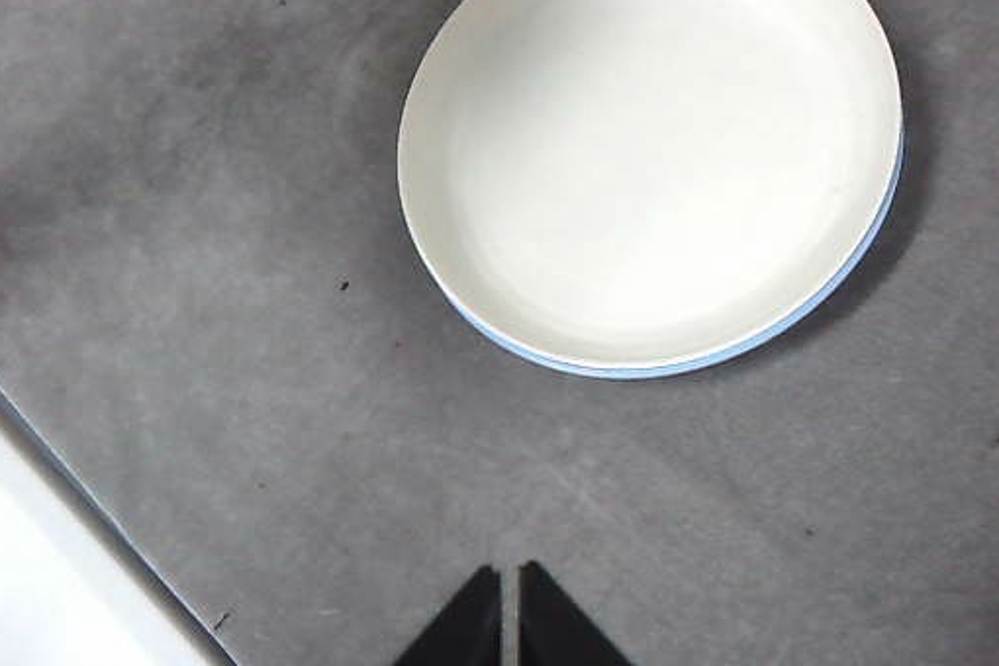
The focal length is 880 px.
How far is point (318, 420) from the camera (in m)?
0.40
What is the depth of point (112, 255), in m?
0.46
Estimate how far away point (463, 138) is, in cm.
40.9
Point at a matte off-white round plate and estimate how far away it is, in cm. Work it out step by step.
Pixel: (653, 120)
Endpoints: (398, 145), (900, 145)
Span in pixels = 900 - 398 = 502 px
True span: about 20.7 cm
Distance from the camera = focal length * true span / span in pixels = 880 * 20.7 / 502 = 36.3 cm
